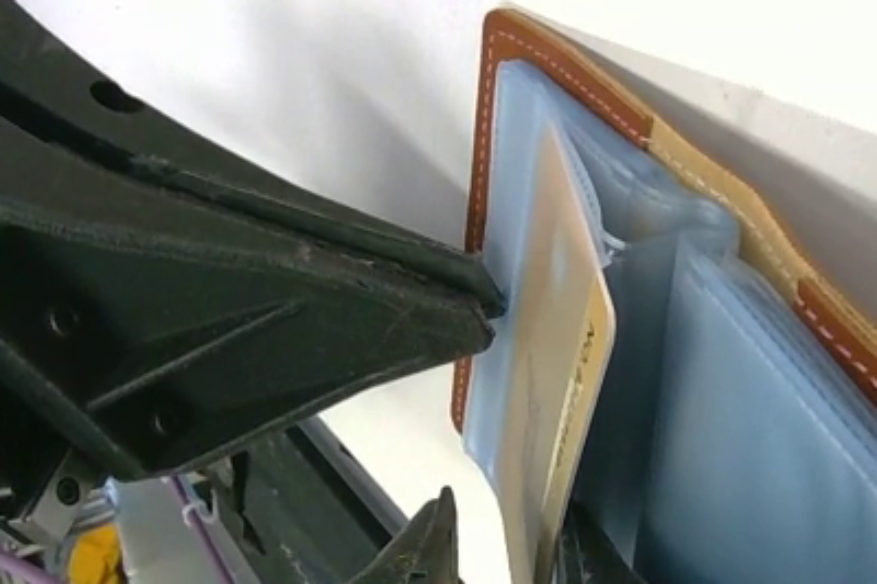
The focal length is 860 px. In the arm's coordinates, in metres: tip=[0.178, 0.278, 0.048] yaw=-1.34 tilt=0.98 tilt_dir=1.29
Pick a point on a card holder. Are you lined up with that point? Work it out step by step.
Card holder: pixel (790, 525)
Going straight down, the gripper lands at: (525, 510)
Error right in the image ≈ 0.053 m
Error up in the image ≈ 0.025 m
Image right, in the arm's axes = (cos(yaw), sin(yaw)) = (cos(-1.34), sin(-1.34)) = (0.229, -0.973)
Image up, in the arm's axes = (-sin(yaw), cos(yaw)) = (0.973, 0.229)
Move = error right × image right + error up × image up = 0.053 × (0.229, -0.973) + 0.025 × (0.973, 0.229) = (0.036, -0.046) m
New position = tip + move = (0.178, 0.278) + (0.036, -0.046) = (0.214, 0.232) m
Length of the move = √(0.036² + (-0.046)²) = 0.058 m
Lined up (within 0.02 m)? 0.058 ≥ 0.02, so no
